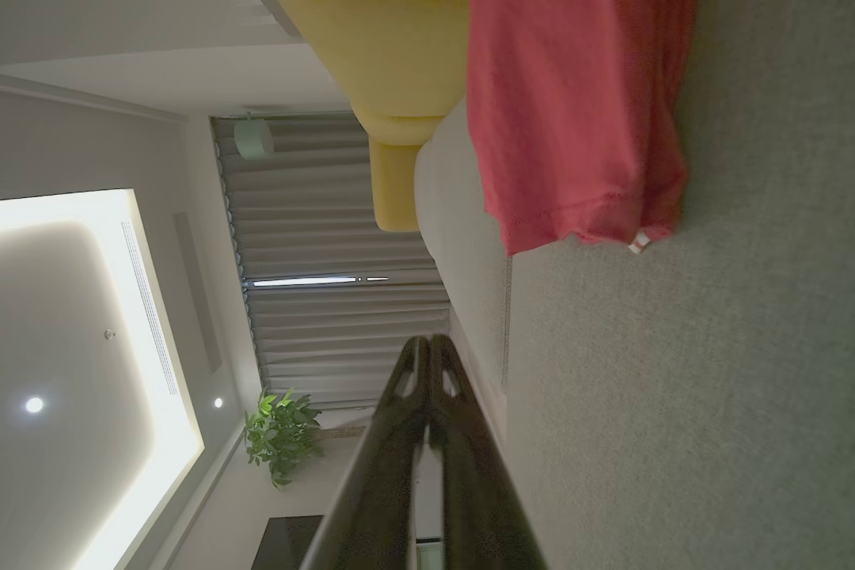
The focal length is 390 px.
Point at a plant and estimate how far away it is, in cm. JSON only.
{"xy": [282, 426], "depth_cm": 332.4}
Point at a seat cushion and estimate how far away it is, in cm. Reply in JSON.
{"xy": [478, 279], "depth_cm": 66.2}
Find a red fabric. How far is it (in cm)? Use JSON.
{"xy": [573, 60], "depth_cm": 15.5}
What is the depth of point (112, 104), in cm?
231.2
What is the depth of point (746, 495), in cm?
12.6
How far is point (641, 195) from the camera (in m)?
0.133
